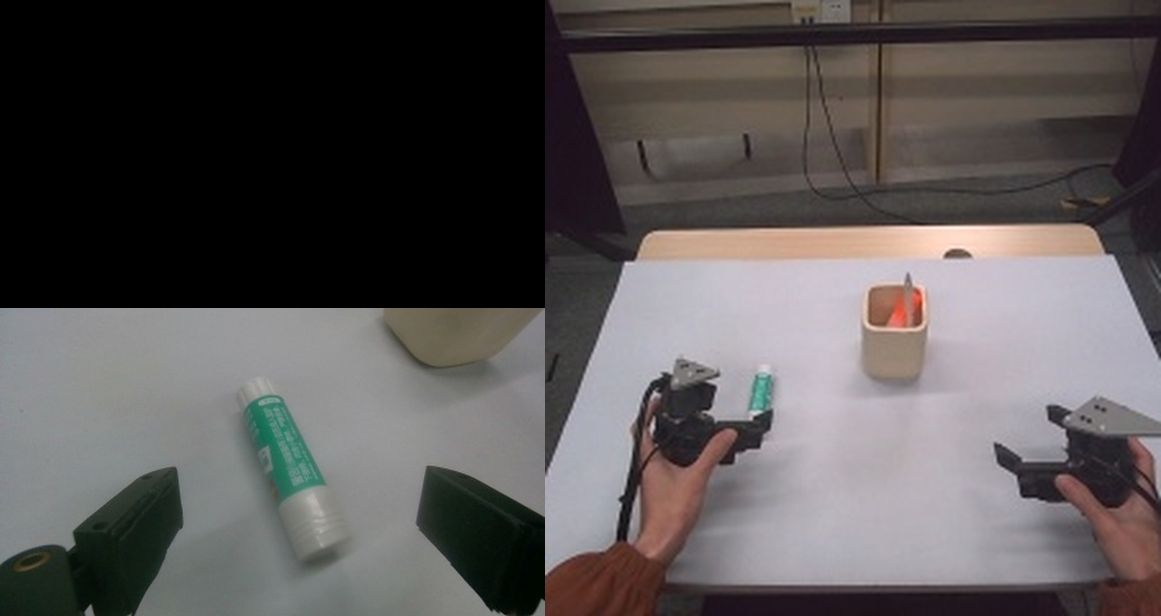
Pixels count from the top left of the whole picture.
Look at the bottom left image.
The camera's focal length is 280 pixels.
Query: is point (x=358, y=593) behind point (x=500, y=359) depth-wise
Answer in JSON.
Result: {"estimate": false}
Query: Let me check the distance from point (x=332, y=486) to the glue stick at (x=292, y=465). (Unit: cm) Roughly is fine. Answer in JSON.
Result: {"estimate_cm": 4}
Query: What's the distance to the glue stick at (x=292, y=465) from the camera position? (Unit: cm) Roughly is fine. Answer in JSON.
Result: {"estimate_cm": 13}
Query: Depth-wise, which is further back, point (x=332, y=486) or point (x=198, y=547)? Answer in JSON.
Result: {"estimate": "point (x=332, y=486)"}
